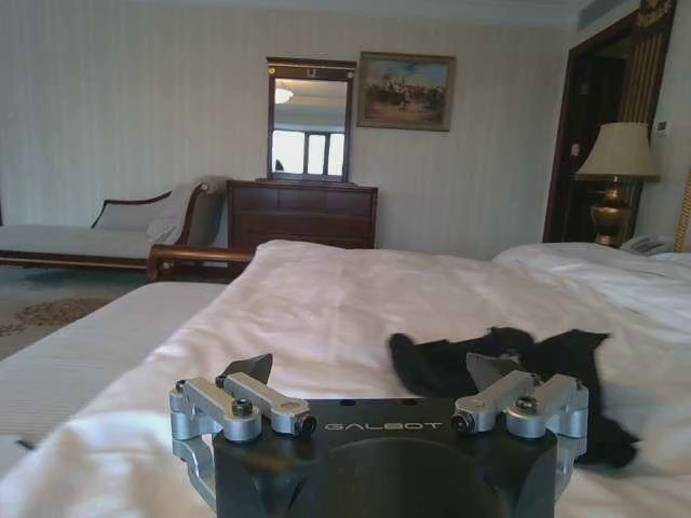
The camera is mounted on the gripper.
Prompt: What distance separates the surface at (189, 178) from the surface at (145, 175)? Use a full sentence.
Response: The surface at (189, 178) and the surface at (145, 175) are 39 cm apart.

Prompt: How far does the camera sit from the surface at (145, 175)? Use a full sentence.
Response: The range from the camera to the surface at (145, 175) is 370 cm.

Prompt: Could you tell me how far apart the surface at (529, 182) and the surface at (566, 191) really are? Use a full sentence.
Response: The real-world distance between the surface at (529, 182) and the surface at (566, 191) is approximately 31 cm.

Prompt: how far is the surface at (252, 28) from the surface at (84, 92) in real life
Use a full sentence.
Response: The segment joining the surface at (84, 92) and the surface at (252, 28) has a length of 152 cm.

